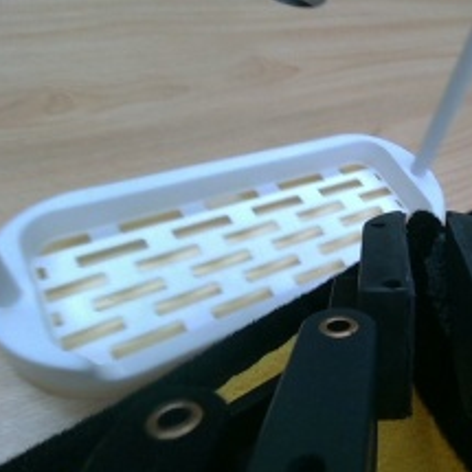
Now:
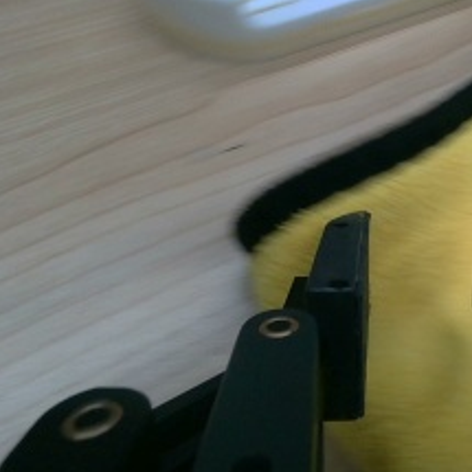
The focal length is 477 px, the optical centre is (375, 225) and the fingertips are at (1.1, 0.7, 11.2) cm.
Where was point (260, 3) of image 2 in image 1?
[131, 332]
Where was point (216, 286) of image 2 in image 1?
out of view
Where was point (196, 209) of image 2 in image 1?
out of view
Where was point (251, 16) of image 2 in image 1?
[111, 369]
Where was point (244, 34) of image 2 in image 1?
[101, 385]
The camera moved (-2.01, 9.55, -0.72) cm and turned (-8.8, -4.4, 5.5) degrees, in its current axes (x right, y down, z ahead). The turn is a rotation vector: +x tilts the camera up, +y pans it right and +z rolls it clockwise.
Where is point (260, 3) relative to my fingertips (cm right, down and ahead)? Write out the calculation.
In image 1: (131, 332)
Lens distortion: small
Corrected for the turn = (131, 332) rotated by (8.8, 4.4, -5.5) degrees = (188, 275)
Parallax in y = 275 - 3 = 272 px
Pixels from centre = 275 - 225 = 50 px
Depth = (focal length * move down - pixels from centre * move ahead) / parallax = (477 * 9.55 - 50 * (-0.72)) / 272 = (4555.35 - (-36)) / 272 = 4591.35 / 272 = 16.9 cm
Right of the camera = (x - centre x) * depth / focal length = (260 - 375) * 16.9 / 477 = -4.1 cm
Down from the camera = (y - centre y) * depth / focal length = (3 - 225) * 16.9 / 477 = -7.9 cm
Offset = (right, down, depth) - fingertips = (-4.1, -7.9, 16.9) - (1.1, 0.7, 11.2) = (-5.2, -8.6, 5.7) cm
Between the fingers? no
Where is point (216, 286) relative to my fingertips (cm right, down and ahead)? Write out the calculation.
In image 1: out of view, so can't triangulate
Estimated depth ≈ 12.4 cm
Right of the camera = (x - centre x) * depth / focal length = (216 - 375) * 12.4 / 477 = -4.1 cm
Down from the camera = (y - centre y) * depth / focal length = (286 - 225) * 12.4 / 477 = 1.6 cm
Offset = (right, down, depth) - fingertips = (-4.1, 1.6, 12.4) - (1.1, 0.7, 11.2) = (-5.2, 0.9, 1.2) cm
Between the fingers? no
